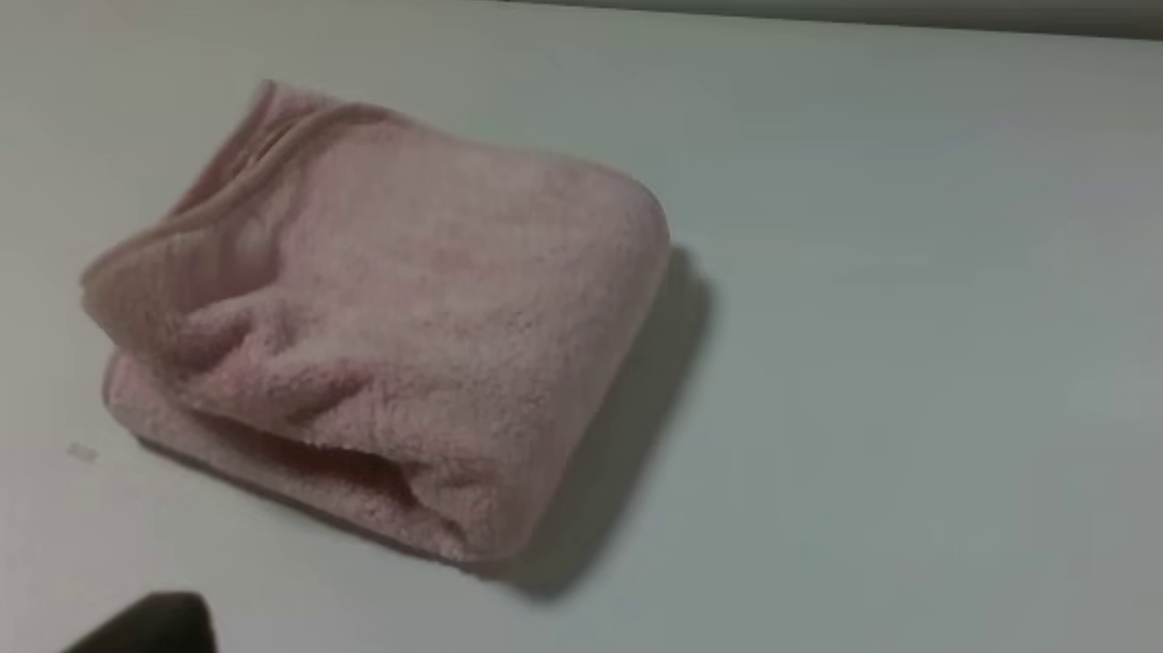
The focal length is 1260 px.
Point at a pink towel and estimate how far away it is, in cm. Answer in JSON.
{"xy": [385, 346], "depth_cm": 42.4}
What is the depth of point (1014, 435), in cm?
47.8
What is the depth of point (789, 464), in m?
0.461
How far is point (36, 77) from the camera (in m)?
0.591
